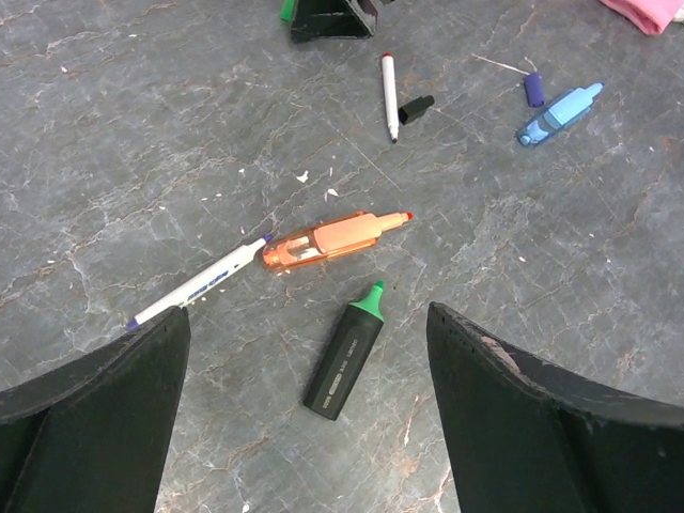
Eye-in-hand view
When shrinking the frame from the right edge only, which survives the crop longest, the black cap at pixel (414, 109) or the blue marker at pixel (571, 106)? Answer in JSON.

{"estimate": "the black cap"}

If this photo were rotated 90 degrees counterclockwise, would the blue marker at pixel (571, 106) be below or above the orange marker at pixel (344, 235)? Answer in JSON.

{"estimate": "above"}

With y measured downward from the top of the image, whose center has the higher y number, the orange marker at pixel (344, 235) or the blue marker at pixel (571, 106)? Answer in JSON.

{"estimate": "the orange marker"}

